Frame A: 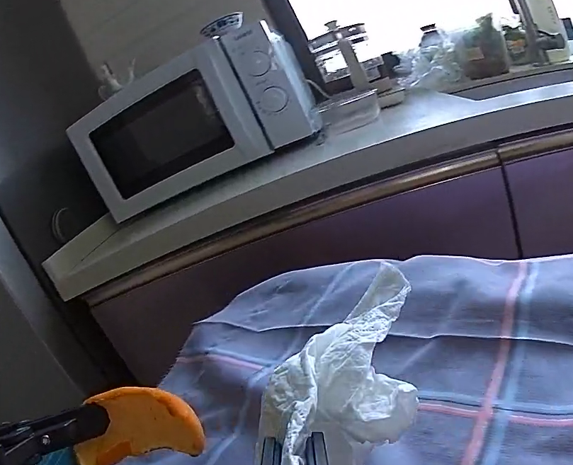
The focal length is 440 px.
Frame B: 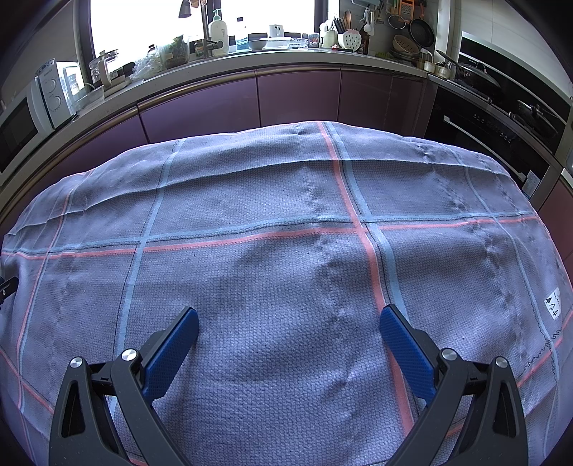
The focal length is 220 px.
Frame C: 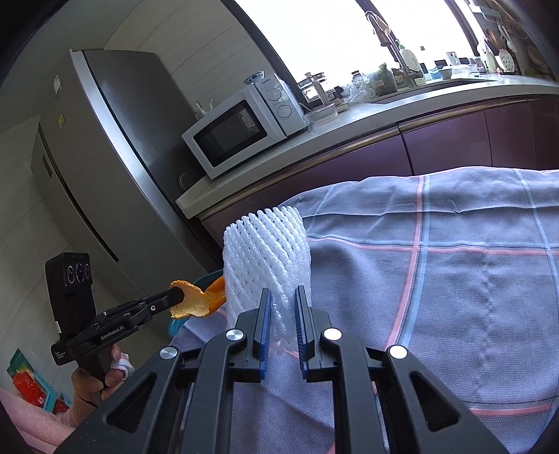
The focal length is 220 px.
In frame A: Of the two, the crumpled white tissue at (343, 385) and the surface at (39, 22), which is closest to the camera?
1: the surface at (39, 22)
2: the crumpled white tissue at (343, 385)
2
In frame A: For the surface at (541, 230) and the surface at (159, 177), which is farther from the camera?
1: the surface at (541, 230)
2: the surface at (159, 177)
2
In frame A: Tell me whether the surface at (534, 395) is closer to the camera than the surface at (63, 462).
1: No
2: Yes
2
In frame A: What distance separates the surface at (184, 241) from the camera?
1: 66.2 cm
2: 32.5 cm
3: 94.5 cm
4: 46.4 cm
1
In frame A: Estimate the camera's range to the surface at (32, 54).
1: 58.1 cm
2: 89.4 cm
2
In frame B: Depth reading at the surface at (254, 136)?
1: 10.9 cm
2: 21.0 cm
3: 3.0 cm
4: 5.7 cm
2
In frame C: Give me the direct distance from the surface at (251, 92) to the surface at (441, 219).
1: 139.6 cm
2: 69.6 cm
2
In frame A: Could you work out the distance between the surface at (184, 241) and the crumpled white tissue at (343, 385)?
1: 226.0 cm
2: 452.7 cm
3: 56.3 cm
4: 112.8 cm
3
